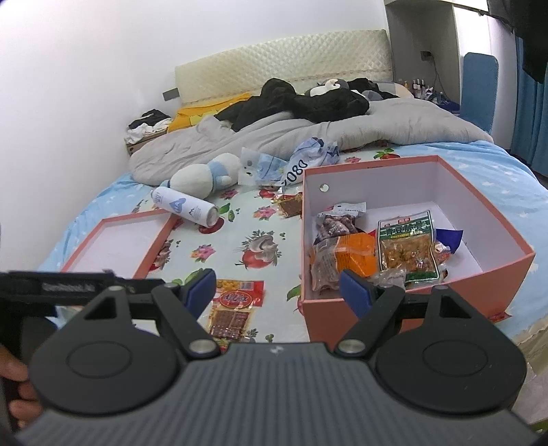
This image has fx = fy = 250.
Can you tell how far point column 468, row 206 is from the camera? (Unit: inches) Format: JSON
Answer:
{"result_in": 14.2}
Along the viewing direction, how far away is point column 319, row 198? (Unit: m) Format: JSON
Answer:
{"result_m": 0.547}
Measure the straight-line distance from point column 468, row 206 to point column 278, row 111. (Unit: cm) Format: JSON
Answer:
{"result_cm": 85.6}
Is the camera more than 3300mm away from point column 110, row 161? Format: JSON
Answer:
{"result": false}
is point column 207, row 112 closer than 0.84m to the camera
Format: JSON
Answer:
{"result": false}
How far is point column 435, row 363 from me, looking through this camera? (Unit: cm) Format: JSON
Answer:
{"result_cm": 4.3}
